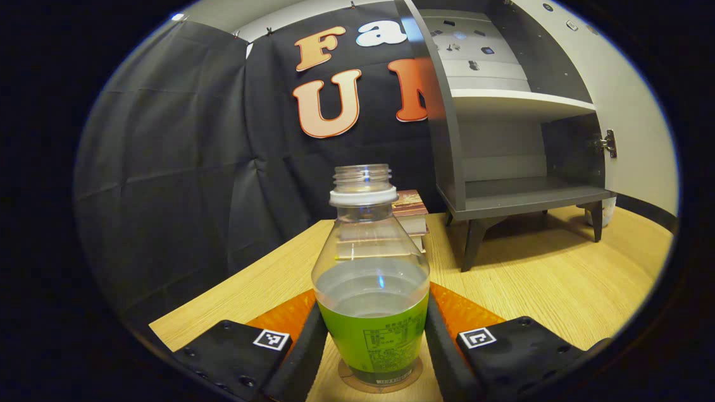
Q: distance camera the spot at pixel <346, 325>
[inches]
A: 3.3 inches
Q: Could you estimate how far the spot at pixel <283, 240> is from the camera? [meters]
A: 0.890 meters
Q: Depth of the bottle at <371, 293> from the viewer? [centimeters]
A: 8.5 centimeters
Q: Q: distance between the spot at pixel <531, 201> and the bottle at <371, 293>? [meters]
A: 0.302 meters
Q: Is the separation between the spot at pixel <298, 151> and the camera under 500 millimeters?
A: No
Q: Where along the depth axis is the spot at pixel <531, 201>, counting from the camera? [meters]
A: 0.228 meters
